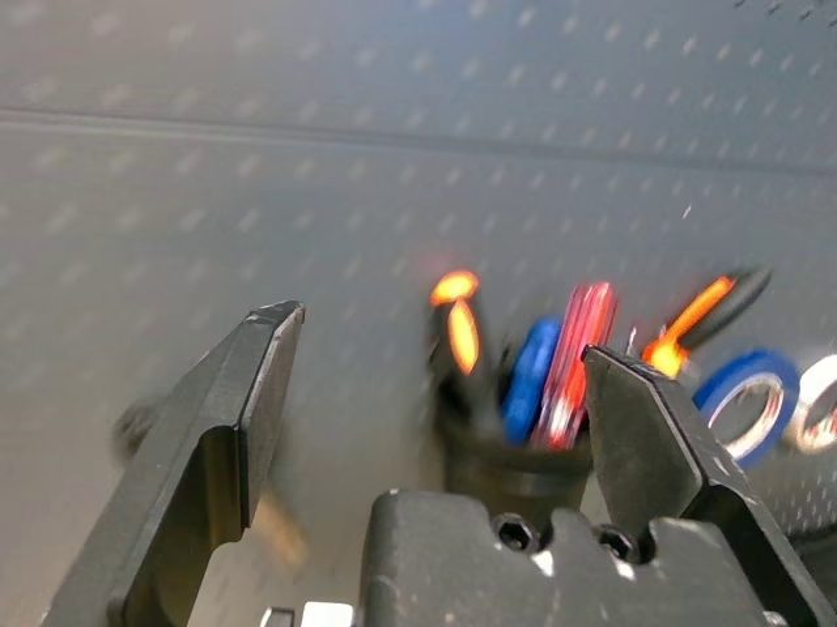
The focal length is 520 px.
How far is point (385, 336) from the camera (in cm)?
27.5
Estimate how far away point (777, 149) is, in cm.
30.2
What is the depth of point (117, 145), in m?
0.204
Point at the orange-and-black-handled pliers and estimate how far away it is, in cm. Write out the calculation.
Location: (727, 297)
Edges: (693, 299), (721, 329)
Size in the image = sqrt((721 - 693)**2 + (329 - 299)**2) = 41 px
Real size ~ 2.5 cm
Depth = focal length * real size / size in the image = 520 * 2.5 / 41 = 31.7 cm
